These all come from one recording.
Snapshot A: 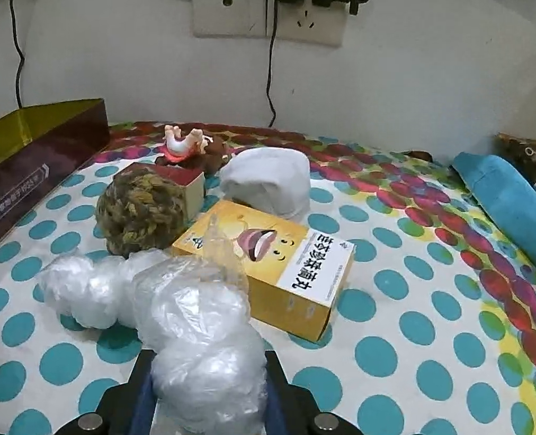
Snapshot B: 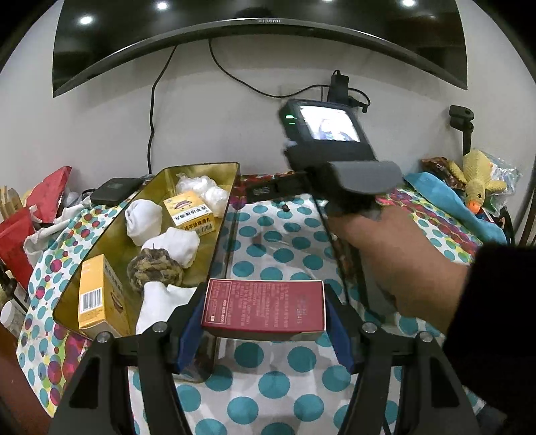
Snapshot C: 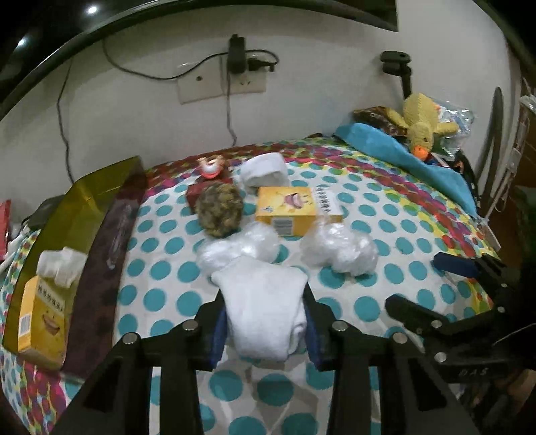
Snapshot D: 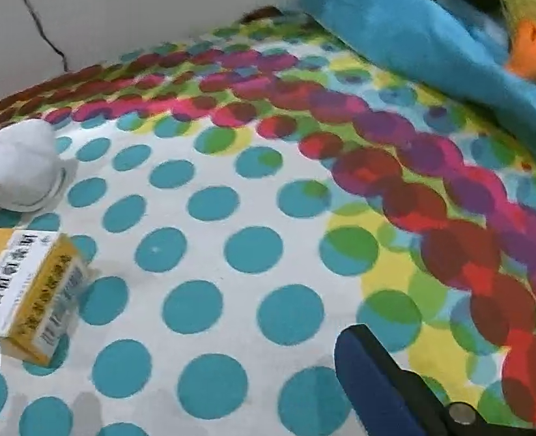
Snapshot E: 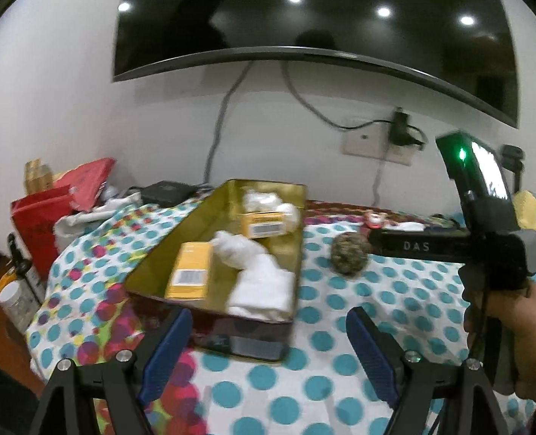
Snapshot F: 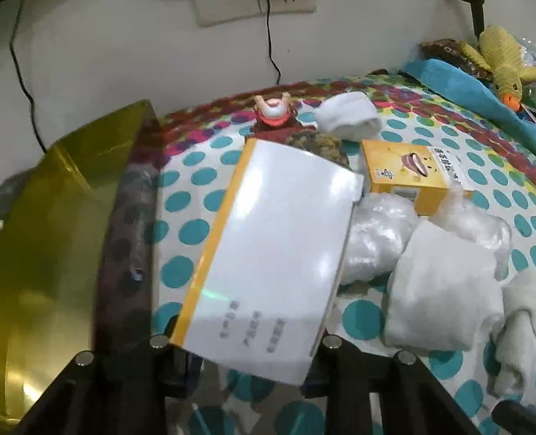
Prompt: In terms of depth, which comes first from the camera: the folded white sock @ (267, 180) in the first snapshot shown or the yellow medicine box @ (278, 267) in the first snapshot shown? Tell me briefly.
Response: Looks like the yellow medicine box.

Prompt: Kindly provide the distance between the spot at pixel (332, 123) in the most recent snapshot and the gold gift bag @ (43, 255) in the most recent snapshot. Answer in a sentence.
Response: It comes to 30.4 centimetres.

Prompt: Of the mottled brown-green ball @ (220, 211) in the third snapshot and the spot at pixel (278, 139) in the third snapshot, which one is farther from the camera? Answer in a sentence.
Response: The spot at pixel (278, 139) in the third snapshot is more distant.

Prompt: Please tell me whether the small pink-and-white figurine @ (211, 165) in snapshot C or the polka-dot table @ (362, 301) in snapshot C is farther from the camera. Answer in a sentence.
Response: It's the small pink-and-white figurine.

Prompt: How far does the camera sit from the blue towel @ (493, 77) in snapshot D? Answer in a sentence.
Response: It's 16.8 centimetres away.

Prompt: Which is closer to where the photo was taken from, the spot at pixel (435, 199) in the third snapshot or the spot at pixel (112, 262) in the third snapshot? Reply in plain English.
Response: Going with the spot at pixel (112, 262) in the third snapshot.

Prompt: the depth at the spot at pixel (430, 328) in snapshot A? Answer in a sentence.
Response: It's roughly 16.9 centimetres from the lens.

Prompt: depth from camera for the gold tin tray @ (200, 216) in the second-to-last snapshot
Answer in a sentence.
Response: It's 34.5 centimetres away.

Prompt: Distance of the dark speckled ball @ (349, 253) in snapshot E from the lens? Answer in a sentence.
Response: I'd say 27.0 centimetres.

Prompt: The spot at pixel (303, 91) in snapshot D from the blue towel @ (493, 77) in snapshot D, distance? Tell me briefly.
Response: roughly 11.9 centimetres

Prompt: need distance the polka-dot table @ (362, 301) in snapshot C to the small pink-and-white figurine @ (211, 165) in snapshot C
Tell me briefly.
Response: Somewhere around 23.8 centimetres.

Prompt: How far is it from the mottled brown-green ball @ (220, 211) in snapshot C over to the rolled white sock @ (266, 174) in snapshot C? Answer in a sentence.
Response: I'd say 8.7 centimetres.

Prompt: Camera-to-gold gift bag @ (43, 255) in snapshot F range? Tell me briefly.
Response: Depth: 17.4 centimetres.

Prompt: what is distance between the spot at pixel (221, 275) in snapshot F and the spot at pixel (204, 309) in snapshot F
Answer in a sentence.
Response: That's roughly 1.1 centimetres.

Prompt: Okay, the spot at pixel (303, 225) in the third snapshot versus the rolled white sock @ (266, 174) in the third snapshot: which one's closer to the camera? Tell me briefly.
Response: The spot at pixel (303, 225) in the third snapshot.

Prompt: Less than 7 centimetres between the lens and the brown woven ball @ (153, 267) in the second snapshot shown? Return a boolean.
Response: false

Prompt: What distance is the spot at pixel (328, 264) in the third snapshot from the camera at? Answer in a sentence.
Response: It's 17.3 centimetres away.

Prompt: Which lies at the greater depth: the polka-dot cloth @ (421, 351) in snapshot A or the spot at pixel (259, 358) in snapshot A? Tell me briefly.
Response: Probably the polka-dot cloth @ (421, 351) in snapshot A.

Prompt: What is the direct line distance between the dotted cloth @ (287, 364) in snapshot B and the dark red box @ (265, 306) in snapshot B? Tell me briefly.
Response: roughly 9.1 centimetres

